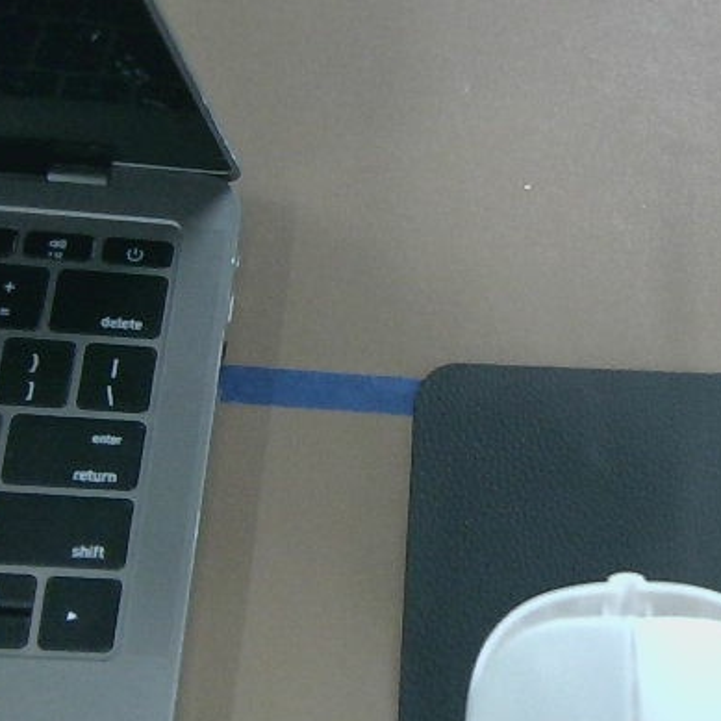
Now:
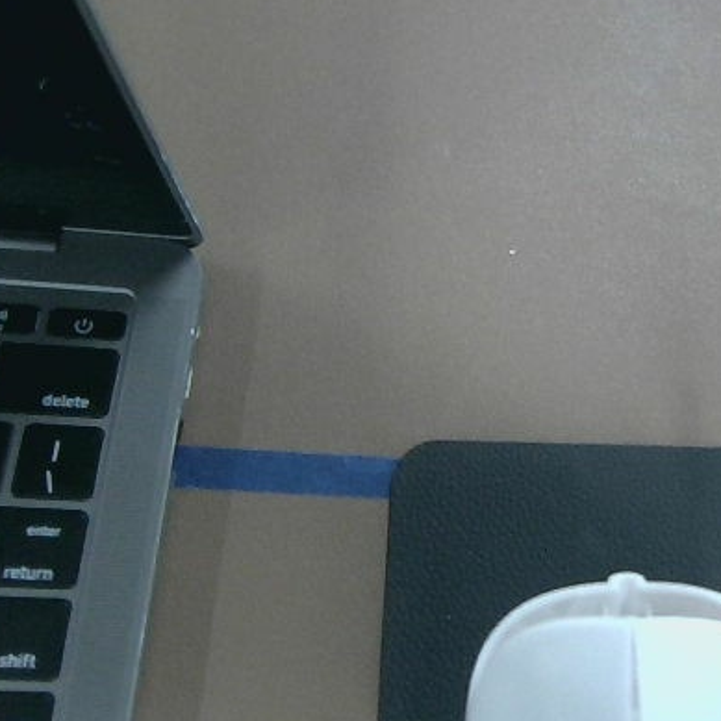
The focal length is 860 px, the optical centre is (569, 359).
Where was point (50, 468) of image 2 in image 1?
[111, 383]
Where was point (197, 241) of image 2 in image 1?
[235, 176]
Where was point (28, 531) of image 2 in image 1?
[93, 439]
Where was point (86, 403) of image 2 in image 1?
[139, 325]
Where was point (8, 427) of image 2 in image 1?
[70, 346]
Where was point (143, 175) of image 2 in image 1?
[185, 116]
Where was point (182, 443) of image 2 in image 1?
[227, 363]
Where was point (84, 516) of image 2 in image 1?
[142, 426]
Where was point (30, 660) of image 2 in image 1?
[99, 551]
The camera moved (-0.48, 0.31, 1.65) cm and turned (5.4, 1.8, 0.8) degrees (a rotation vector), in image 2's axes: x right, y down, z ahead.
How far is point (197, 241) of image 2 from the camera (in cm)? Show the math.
Match in image 1: (235, 176)
Lens distortion: small
Corrected for the turn = (235, 176) rotated by (-5.4, -1.8, -0.8) degrees = (207, 262)
Shift in y = 262 - 241 = 21 px
Pixels from centre = 262 - 359 = -97 px
Depth = (focal length * move down - pixels from centre * move ahead) / shift = (860 * 0.31 - (-97) * 1.65) / 21 = (266.6 - (-160.05)) / 21 = 426.65 / 21 = 20.3 cm
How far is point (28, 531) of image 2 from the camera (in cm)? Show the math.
Match in image 1: (93, 439)
Lens distortion: small
Corrected for the turn = (93, 439) rotated by (-5.4, -1.8, -0.8) degrees = (52, 531)
Shift in x = 52 - 28 = 24 px
Pixels from centre = 52 - 569 = -517 px
Depth = (focal length * move right - pixels from centre * move ahead) / shift = (860 * (-0.48) - (-517) * 1.65) / 24 = (-412.8 - (-853.05)) / 24 = 440.25 / 24 = 18.3 cm
